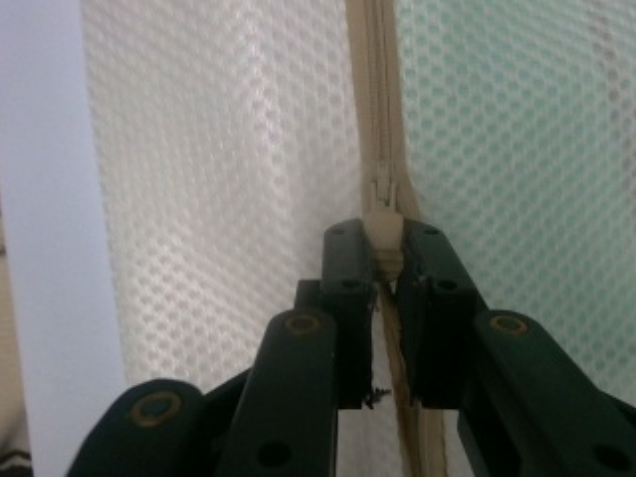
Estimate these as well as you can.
### How far away from the viewer does the zipper seen at (372,80) sit? Report lengths in millimeters. Reply in plain English.
About 114 mm.

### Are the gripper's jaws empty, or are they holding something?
The gripper's jaws are closed around the pull of a zip.

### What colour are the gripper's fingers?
The gripper's fingers are black.

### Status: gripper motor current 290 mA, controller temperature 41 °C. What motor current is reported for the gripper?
290 mA

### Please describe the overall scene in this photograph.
A dark gripper holds the pull of a beige zipper that runs between two areas of mesh-like material. The material on the left is whitish, while that on the right is pale green. A plain, pale strip is visible along the left side of the view.

### So how far away from us is the spot at (450,376) in this picture? Report lengths in millimeters. Reply in plain English.
The depth is 74 mm.

### between the slider seen at (380,187) and the spot at (213,338) which is further from camera
Reply in plain English.
The spot at (213,338), by depth.

